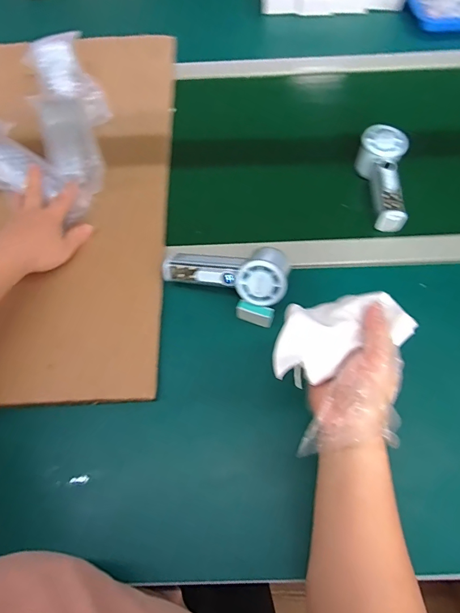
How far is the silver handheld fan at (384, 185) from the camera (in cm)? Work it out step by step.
Edge pixels: (382, 124), (380, 232)
Physical size ≈ 15.4 cm
Apparent size = √((382 - 380)² + (232 - 124)²) = 108 px
Focal length ≈ 400 px
Distance from the camera = focal length · physical size / apparent size = 400 · 15.4 / 108 = 57.0 cm
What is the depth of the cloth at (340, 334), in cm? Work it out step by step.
Edge pixels: (273, 348), (417, 327)
Physical size ≈ 13.6 cm
Apparent size = √((417 - 273)² + (348 - 327)²) = 146 px
Distance from the camera = focal length · physical size / apparent size = 400 · 13.6 / 146 = 37.3 cm
